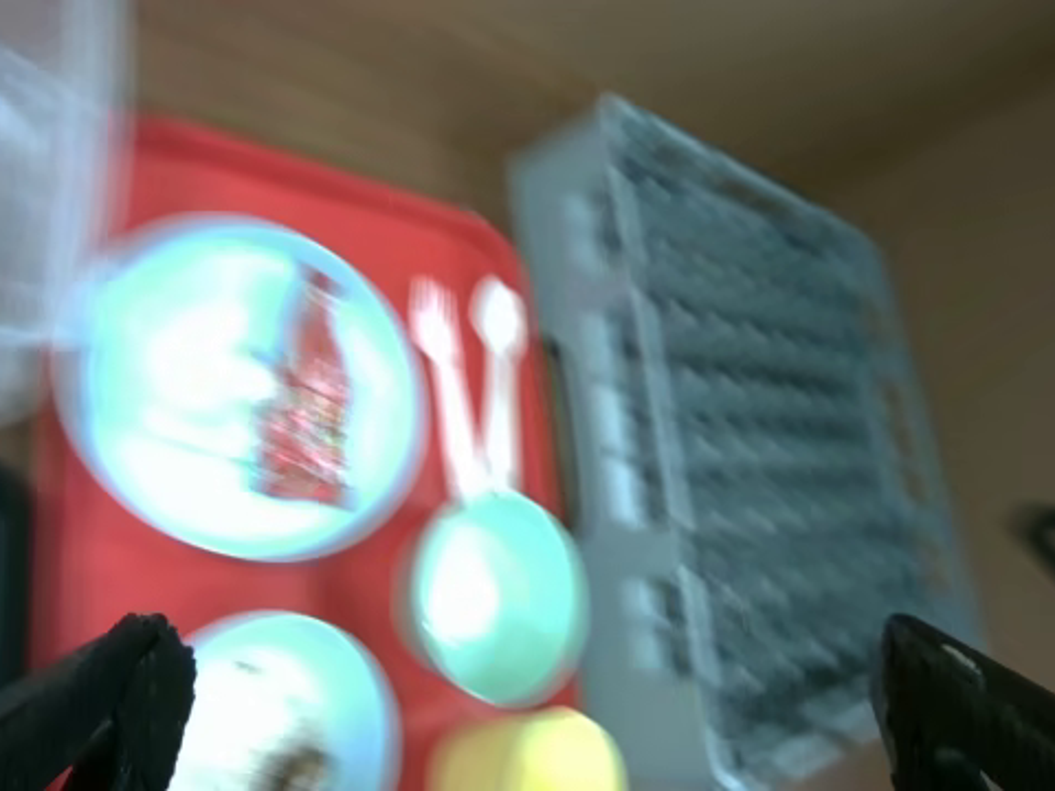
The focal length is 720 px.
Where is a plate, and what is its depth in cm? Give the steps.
Location: (181, 319)
Edges: (115, 275), (386, 516)
Size in the image = sqrt((386 - 115)^2 + (516 - 275)^2) = 363 px
Physical size ≈ 18.8 cm
Depth = focal length * physical size / size in the image = 720 * 18.8 / 363 = 37.3 cm
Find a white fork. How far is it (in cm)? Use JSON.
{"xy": [434, 304], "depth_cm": 48.6}
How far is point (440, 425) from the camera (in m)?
0.465
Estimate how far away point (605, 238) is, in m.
0.526
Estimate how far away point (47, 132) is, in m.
0.348
